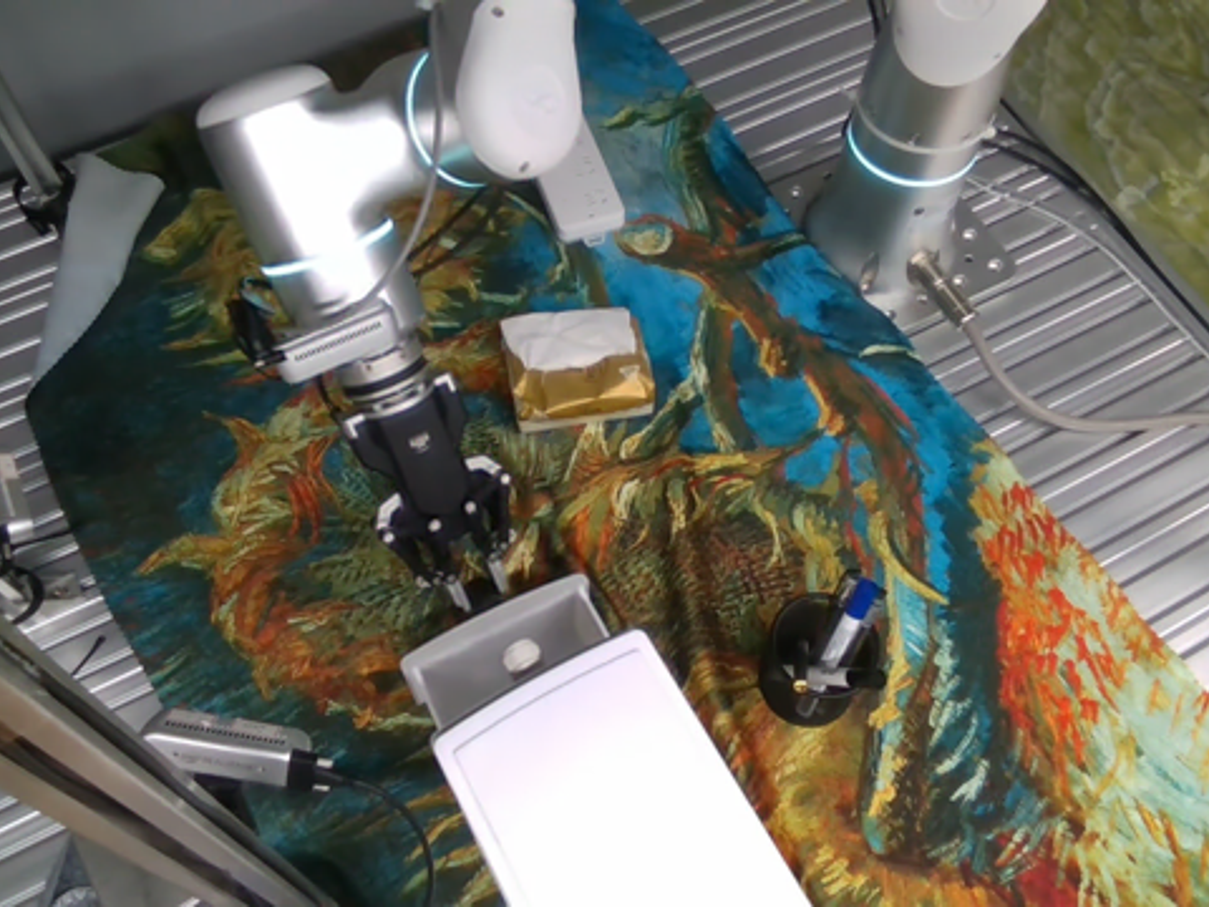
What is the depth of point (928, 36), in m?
0.935
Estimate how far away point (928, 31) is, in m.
0.930
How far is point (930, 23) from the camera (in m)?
0.922
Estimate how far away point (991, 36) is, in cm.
91.6
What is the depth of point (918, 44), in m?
0.947
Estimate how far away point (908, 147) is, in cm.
104.2
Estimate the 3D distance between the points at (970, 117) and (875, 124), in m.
0.084
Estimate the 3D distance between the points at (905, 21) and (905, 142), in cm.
12.7
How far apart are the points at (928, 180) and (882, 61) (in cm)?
12.8
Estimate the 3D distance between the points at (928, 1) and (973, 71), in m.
0.082
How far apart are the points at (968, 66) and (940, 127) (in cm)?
7.1
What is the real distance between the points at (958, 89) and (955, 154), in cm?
8.6
